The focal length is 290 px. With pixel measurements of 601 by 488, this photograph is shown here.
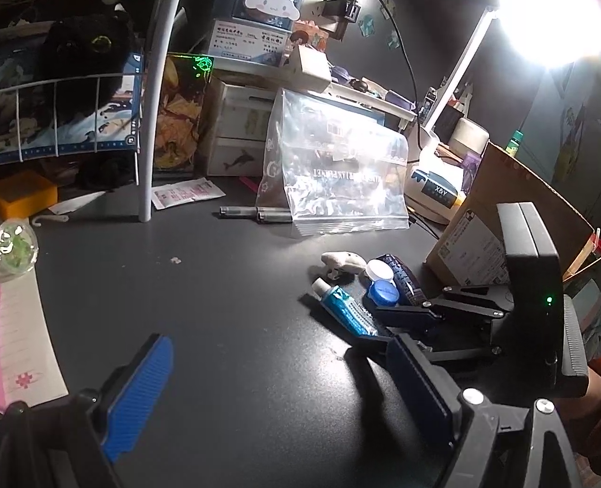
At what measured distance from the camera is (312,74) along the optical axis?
11.64 inches

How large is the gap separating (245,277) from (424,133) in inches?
18.37

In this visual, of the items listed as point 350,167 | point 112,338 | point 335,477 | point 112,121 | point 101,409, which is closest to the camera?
point 101,409

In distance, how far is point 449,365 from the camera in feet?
0.430

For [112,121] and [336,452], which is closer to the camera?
[336,452]

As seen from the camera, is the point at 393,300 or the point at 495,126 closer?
the point at 393,300

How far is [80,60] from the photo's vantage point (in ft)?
0.481

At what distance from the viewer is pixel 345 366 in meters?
0.210

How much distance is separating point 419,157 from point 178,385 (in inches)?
21.71

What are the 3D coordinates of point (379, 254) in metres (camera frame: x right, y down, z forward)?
(0.099, 0.012, 0.351)

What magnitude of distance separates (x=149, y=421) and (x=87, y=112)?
0.248 meters

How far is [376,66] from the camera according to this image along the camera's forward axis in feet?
1.768

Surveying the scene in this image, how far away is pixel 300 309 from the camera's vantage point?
24.3 cm

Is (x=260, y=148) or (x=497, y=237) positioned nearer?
(x=497, y=237)

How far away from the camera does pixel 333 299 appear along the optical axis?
9.05 inches

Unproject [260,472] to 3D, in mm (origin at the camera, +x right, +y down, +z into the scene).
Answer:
(-21, 133, 129)

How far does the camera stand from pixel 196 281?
0.751 ft

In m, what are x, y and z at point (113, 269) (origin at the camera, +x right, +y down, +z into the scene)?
(-0.156, 0.020, 0.206)

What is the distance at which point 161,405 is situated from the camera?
0.465 feet

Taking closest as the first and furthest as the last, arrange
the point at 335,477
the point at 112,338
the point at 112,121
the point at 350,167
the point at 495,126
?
the point at 335,477, the point at 112,338, the point at 112,121, the point at 350,167, the point at 495,126

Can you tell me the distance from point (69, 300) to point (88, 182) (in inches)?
6.61

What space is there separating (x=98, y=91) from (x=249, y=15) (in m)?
0.205

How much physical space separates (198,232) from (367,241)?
0.681 feet
